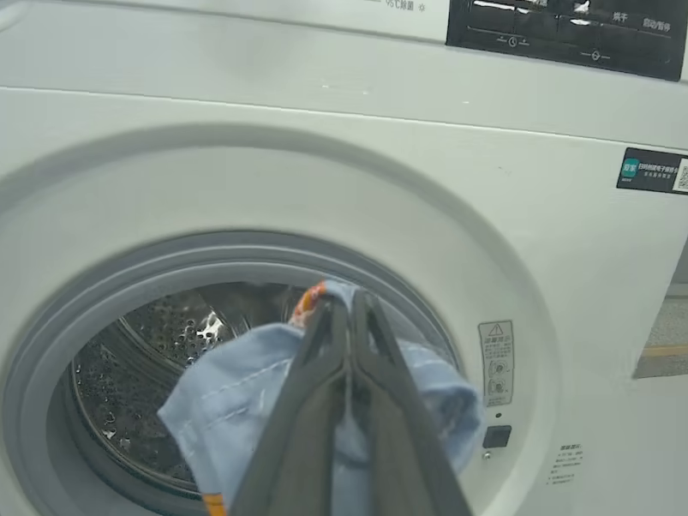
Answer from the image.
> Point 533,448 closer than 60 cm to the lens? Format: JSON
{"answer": true}
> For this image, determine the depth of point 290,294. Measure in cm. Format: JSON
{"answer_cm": 26}
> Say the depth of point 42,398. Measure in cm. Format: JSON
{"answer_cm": 26}
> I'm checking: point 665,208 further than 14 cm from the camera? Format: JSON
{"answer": true}
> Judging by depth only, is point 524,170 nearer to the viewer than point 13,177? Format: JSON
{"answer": false}
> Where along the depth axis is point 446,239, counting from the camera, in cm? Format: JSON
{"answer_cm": 26}
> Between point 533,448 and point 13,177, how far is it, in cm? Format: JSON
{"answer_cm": 40}
